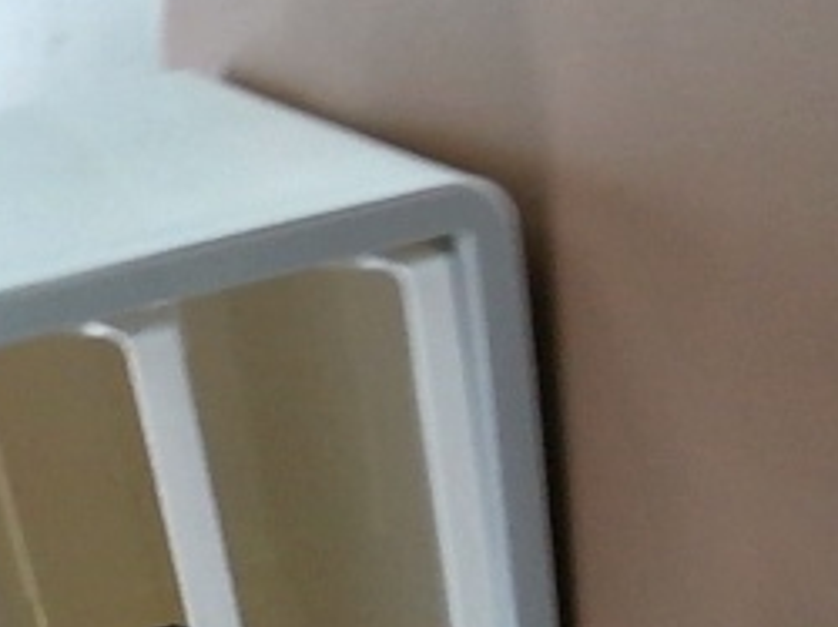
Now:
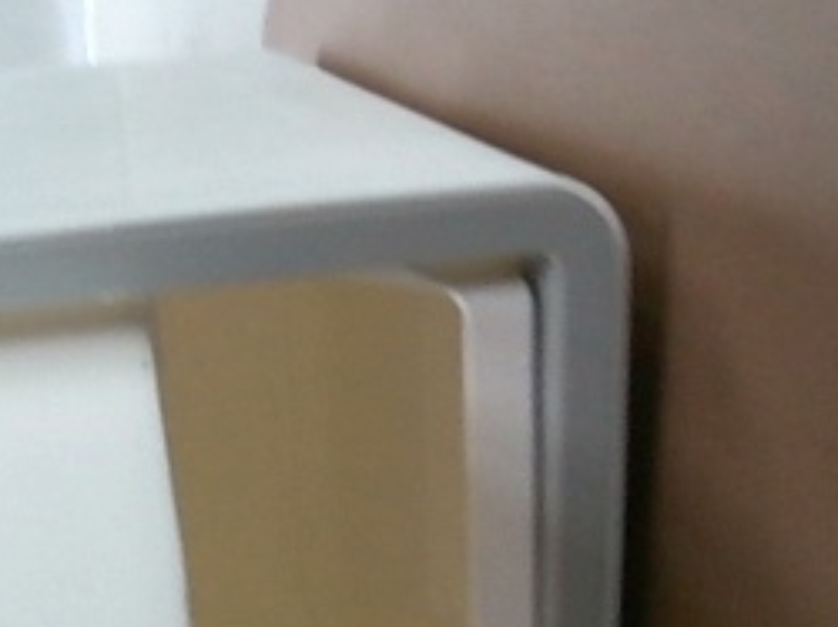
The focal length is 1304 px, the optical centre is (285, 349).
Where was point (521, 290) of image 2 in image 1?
[443, 258]
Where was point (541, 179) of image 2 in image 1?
[449, 179]
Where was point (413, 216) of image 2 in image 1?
[361, 218]
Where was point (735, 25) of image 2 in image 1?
[571, 56]
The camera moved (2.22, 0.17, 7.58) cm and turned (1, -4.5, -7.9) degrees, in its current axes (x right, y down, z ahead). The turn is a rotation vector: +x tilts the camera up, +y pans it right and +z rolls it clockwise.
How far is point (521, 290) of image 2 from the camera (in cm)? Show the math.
Same point in image 1: (443, 258)
Lens distortion: small
Corrected for the turn = (443, 258) rotated by (-1, 4.5, 7.9) degrees = (557, 310)
Shift in x = 557 - 521 = 36 px
Pixels from centre = 557 - 285 = 272 px
Depth = (focal length * move right - pixels from centre * move ahead) / shift = (1304 * 2.22 - 272 * 7.58) / 36 = (2894.88 - 2061.76) / 36 = 833.12 / 36 = 23.1 cm
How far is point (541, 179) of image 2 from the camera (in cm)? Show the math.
Same point in image 1: (449, 179)
Lens distortion: small
Corrected for the turn = (449, 179) rotated by (-1, 4.5, 7.9) degrees = (574, 231)
Shift in y = 231 - 179 = 52 px
Pixels from centre = 231 - 349 = -118 px
Depth = (focal length * move down - pixels from centre * move ahead) / shift = (1304 * 0.17 - (-118) * 7.58) / 52 = (221.68 - (-894.44)) / 52 = 1116.12 / 52 = 21.5 cm
